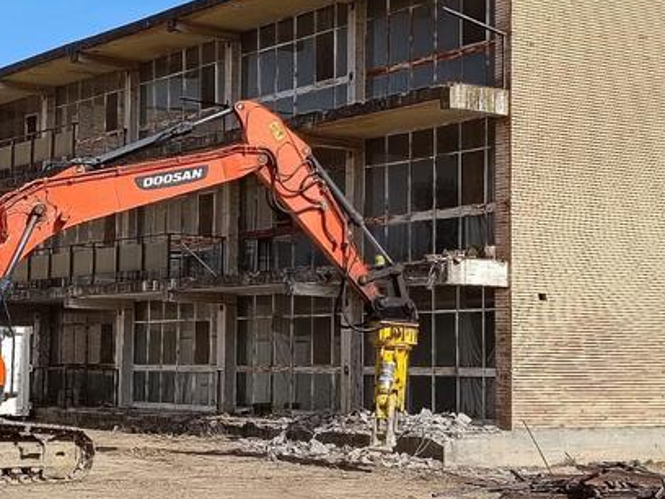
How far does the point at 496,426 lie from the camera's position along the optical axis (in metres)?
25.9

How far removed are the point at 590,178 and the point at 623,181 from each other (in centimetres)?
79

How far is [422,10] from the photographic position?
2899 centimetres

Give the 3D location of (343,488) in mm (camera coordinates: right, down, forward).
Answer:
(146, 3303, 21004)

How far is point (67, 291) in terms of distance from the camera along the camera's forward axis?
121 ft

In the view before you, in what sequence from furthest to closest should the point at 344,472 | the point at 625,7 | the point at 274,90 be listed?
1. the point at 274,90
2. the point at 625,7
3. the point at 344,472

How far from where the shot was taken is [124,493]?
19709 millimetres

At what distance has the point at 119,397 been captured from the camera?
124ft

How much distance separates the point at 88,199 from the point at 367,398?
9.12 m

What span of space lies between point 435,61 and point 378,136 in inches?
89.1

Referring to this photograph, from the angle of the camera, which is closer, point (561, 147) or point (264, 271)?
point (561, 147)

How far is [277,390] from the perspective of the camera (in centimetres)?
3240

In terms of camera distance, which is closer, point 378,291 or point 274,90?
point 378,291

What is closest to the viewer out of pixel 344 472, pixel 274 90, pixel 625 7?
pixel 344 472

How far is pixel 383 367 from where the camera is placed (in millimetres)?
23980

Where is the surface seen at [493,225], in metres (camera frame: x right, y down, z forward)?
(2.82, -0.42, 26.67)

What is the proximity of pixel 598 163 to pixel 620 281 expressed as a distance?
7.03ft

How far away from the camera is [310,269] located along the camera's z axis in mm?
29067

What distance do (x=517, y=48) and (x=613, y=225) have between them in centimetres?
372

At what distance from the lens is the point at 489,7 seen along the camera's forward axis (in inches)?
1058

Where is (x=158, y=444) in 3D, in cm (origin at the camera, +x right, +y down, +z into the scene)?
(-337, 378, 2940)

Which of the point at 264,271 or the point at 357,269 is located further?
the point at 264,271

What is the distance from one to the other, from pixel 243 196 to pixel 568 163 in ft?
30.8
